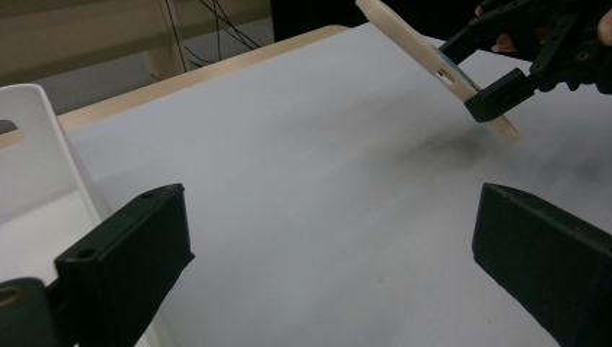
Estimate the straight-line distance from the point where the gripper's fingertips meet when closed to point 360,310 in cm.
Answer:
11.8

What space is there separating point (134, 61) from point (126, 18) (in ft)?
3.115

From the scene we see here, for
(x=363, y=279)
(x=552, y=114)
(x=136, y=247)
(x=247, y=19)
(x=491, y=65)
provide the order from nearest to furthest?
(x=136, y=247), (x=363, y=279), (x=552, y=114), (x=491, y=65), (x=247, y=19)

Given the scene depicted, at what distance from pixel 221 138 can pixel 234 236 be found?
0.137 meters

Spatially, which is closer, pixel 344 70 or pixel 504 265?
pixel 504 265

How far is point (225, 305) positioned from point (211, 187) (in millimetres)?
115

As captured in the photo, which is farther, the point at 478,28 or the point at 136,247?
the point at 478,28

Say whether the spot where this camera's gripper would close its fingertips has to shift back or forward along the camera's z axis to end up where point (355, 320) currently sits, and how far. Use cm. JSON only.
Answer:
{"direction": "forward", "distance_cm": 7.9}

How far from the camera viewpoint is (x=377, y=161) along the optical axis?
1.009ft

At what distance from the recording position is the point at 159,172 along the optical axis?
298 millimetres

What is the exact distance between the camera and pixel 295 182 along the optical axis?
0.938 ft

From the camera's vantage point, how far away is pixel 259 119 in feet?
1.207

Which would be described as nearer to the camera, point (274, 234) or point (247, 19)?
point (274, 234)

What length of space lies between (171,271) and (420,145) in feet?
0.959

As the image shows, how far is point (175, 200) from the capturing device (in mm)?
86

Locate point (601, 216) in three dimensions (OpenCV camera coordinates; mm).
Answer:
(238, 34, 250)

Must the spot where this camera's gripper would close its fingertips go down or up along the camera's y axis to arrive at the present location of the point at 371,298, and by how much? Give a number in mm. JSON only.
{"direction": "down", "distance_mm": 74}

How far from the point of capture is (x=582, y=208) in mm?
257

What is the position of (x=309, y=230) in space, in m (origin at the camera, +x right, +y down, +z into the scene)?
(0.003, 0.044, 0.245)

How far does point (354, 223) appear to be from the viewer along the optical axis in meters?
0.250

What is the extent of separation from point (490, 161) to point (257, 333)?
26.3 centimetres

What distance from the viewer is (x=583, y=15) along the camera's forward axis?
203 millimetres

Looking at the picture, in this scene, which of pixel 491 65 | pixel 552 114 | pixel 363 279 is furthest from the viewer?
pixel 491 65

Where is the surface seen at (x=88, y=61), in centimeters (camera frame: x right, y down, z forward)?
(-96.6, -50.0, 138.6)

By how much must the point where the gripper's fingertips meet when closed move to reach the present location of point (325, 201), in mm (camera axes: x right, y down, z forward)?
(8, 16, 154)

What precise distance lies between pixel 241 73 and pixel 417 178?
1.004 ft

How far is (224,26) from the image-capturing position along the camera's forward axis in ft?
5.534
